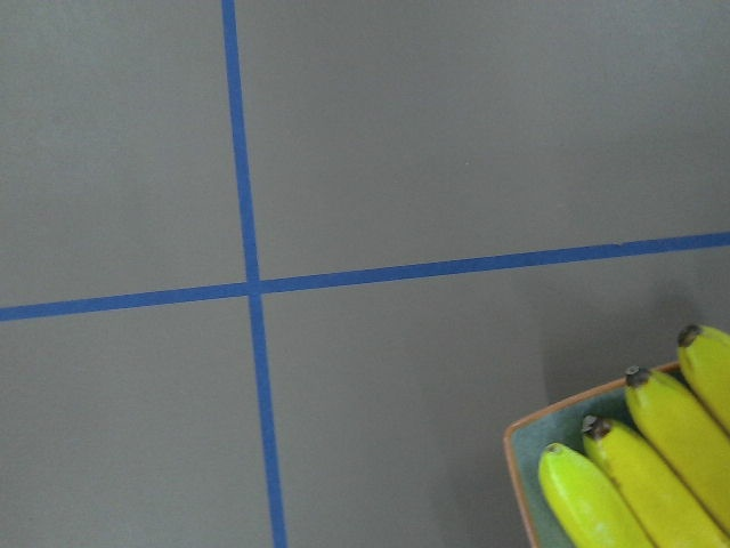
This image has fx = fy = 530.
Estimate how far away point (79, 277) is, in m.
0.41
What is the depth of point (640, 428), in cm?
31.3
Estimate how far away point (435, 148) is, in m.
0.40
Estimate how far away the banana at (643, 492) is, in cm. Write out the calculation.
Real size ≈ 3.2 cm
Edges: (628, 505), (670, 470)
Size in the image = √((670 - 628)² + (505 - 470)²) = 55 px
Distance from the camera = focal length × real size / size in the image = 530 × 3.2 / 55 = 30.8 cm
